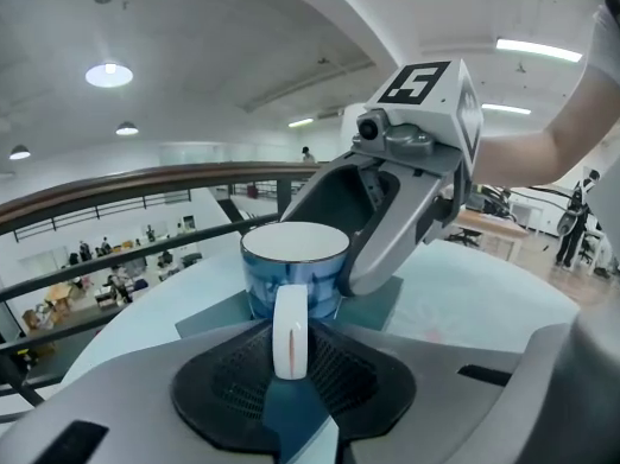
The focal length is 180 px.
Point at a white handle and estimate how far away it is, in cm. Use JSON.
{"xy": [290, 332], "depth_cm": 8.7}
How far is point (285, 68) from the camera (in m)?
3.159
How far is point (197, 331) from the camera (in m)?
0.142
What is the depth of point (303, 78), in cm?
364.4
